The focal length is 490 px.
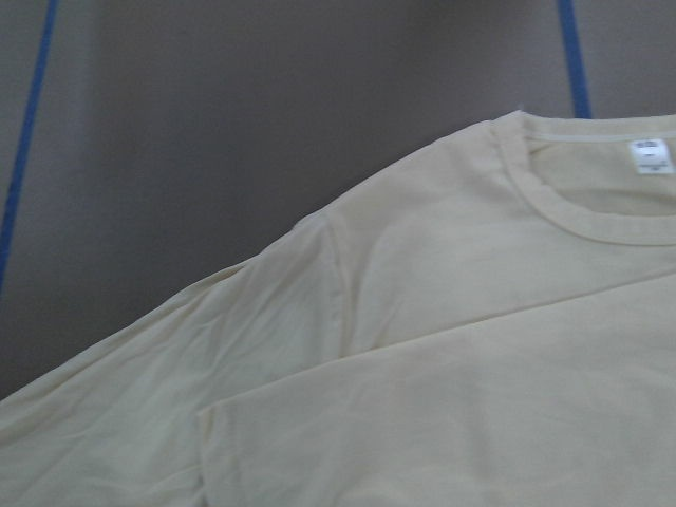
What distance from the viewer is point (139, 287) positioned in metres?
0.322

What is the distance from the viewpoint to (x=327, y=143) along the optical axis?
329 millimetres

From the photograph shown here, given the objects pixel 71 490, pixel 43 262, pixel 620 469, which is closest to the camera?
pixel 620 469

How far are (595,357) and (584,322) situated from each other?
1.9cm

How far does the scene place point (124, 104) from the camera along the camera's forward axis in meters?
0.364

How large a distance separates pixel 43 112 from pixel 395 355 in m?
0.323

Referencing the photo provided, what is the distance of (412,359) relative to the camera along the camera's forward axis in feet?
0.900

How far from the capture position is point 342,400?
27.2cm

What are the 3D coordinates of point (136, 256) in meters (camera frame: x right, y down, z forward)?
(-0.136, 0.003, 0.328)

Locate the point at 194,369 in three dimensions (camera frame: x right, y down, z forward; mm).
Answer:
(-88, 72, 299)

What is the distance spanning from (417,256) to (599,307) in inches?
4.07

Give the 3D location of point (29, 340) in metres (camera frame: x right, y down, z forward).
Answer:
(-0.206, 0.059, 0.324)

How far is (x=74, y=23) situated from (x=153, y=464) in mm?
345

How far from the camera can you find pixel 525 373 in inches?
10.43

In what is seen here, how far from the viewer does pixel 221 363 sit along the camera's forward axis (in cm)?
29.7

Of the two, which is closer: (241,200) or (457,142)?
(457,142)

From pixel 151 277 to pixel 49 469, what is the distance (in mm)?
130

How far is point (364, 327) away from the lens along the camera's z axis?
28.6 cm

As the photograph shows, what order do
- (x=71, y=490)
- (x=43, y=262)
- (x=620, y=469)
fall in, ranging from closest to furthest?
(x=620, y=469) < (x=71, y=490) < (x=43, y=262)

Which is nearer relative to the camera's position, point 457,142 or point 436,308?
point 436,308

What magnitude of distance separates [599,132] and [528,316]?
126 mm

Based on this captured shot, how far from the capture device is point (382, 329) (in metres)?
0.285
